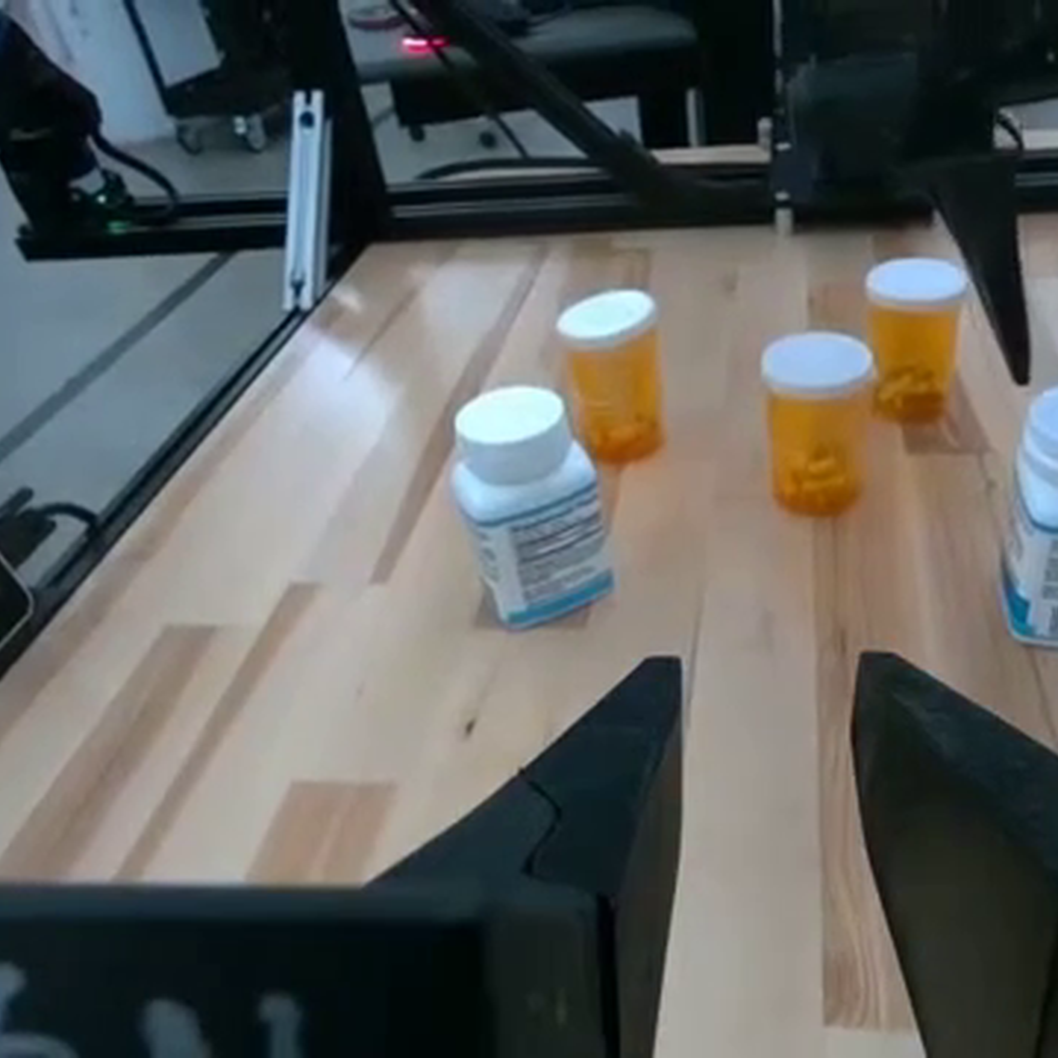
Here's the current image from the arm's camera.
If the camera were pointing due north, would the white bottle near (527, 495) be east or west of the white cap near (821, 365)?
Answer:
west
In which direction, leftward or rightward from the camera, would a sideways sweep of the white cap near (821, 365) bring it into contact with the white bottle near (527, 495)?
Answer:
leftward
